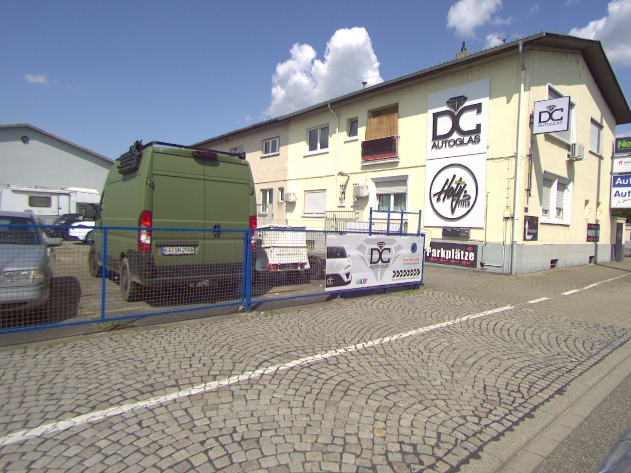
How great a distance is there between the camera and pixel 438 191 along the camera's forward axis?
1490cm

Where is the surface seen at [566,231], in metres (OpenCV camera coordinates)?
(9.75, -0.19, 14.88)

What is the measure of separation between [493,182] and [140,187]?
11405 mm

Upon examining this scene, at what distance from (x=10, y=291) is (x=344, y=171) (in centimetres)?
1538

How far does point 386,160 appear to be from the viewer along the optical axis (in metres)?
16.7

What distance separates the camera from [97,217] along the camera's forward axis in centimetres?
887

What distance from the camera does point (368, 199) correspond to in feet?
58.1

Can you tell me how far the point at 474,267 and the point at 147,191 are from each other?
11.4 meters

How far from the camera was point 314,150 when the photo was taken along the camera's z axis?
20.9 metres

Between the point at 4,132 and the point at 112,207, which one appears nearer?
the point at 112,207

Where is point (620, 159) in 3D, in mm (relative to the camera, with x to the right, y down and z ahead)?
(15174, -3669, 18933)

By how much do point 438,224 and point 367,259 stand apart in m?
7.97

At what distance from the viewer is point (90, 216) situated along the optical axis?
347 inches

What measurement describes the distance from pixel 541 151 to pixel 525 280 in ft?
15.4

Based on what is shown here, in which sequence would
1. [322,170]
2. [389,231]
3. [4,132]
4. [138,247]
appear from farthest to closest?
[4,132], [322,170], [389,231], [138,247]

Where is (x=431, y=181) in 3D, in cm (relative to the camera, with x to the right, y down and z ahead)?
(452, -206, 1510)

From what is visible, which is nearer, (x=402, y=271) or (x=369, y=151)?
(x=402, y=271)

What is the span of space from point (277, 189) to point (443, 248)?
38.2ft

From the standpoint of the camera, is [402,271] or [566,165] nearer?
[402,271]

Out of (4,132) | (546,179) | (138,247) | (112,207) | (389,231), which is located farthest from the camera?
(4,132)

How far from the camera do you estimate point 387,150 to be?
1659 cm

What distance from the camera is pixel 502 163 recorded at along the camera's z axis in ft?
42.6

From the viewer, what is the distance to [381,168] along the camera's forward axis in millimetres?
17053
